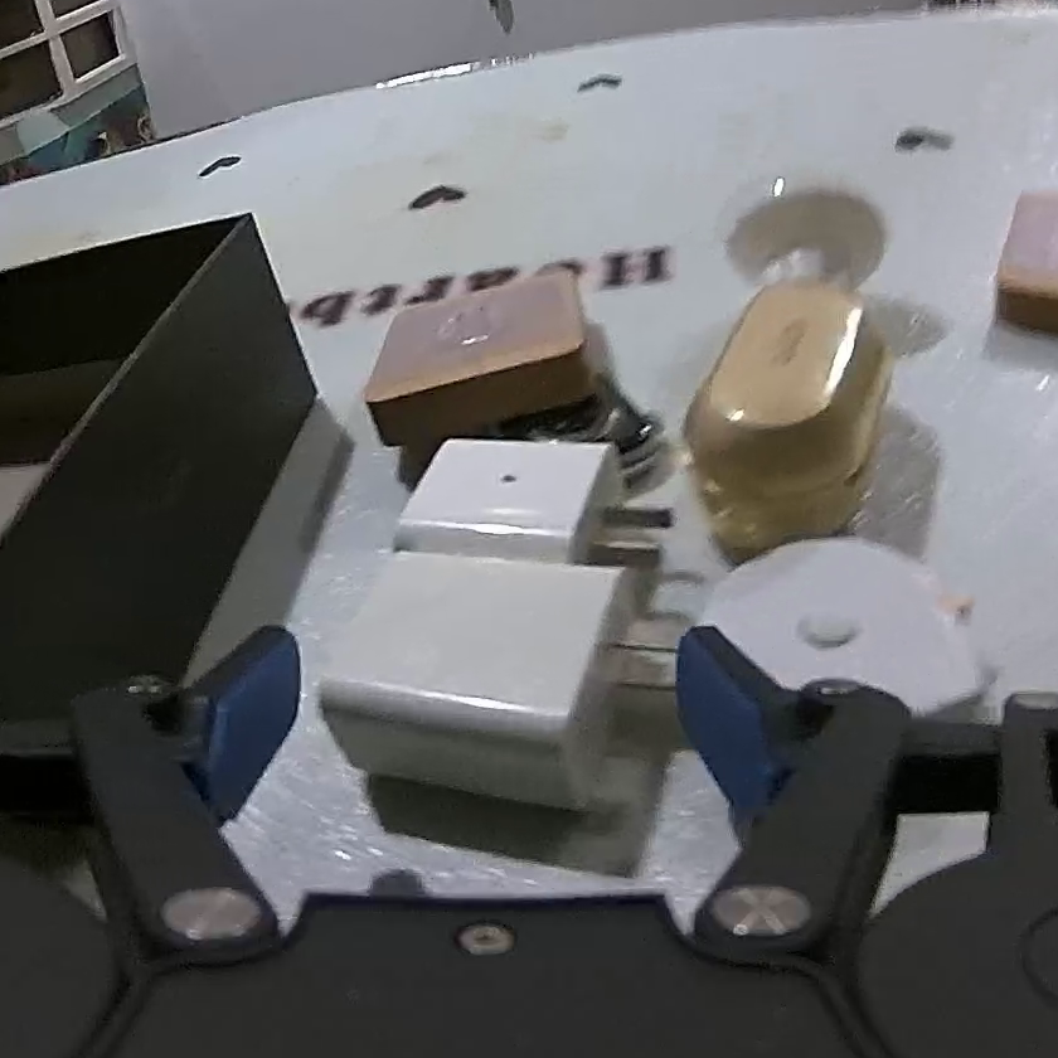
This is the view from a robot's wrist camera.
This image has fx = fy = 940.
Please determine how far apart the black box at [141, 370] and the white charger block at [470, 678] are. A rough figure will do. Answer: About 4 inches, straight-line.
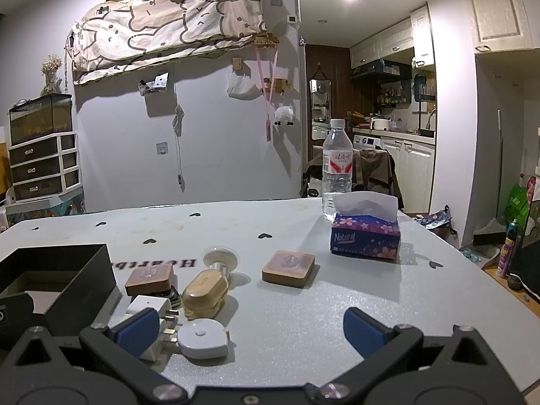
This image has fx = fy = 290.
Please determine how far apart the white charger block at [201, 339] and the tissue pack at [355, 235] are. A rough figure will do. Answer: About 12 inches, straight-line.
